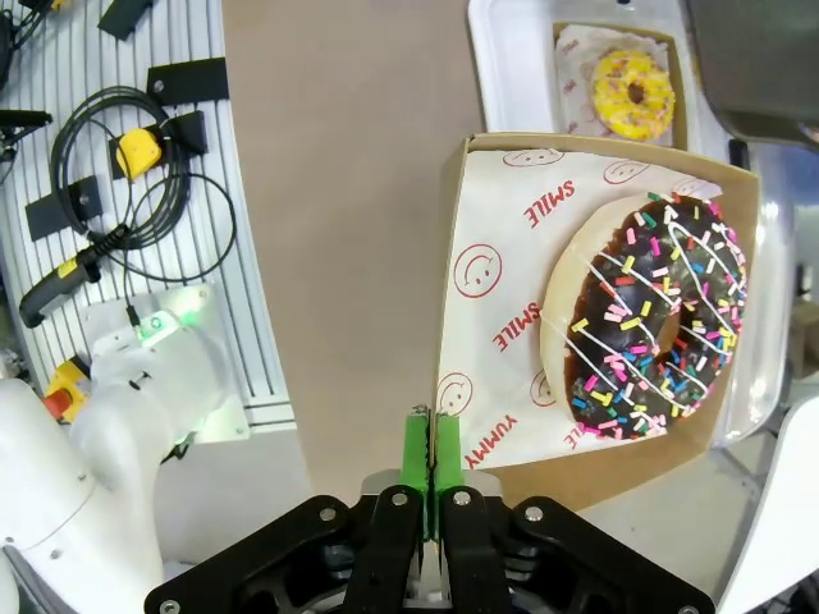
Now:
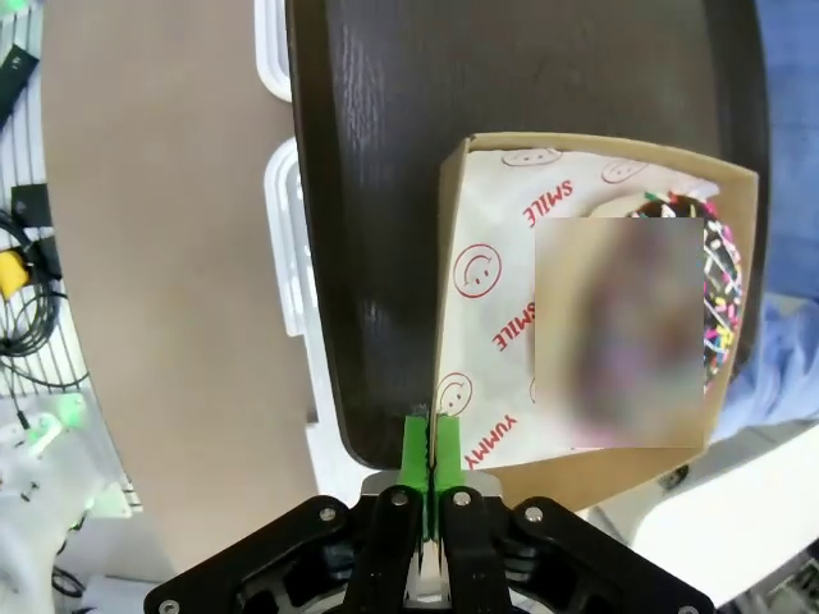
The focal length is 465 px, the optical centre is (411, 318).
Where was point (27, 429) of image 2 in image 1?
[136, 326]
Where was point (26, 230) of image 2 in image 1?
[164, 108]
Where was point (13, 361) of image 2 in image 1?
[126, 256]
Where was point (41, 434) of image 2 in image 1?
[153, 332]
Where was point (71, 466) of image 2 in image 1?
[189, 364]
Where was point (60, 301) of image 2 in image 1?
[196, 182]
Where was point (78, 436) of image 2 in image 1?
[198, 337]
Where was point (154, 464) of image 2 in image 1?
[312, 328]
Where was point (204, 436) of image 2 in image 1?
[380, 286]
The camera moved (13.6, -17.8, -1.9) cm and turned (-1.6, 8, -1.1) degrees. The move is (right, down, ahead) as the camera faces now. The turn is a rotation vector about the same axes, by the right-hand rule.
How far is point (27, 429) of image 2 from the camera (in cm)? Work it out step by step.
Same point in image 1: (136, 326)
Lens distortion: too large to triangulate
Estimated depth ≈ 50.9 cm
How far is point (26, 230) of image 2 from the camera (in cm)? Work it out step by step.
Same point in image 1: (164, 108)
Lens distortion: too large to triangulate
Estimated depth ≈ 46.9 cm
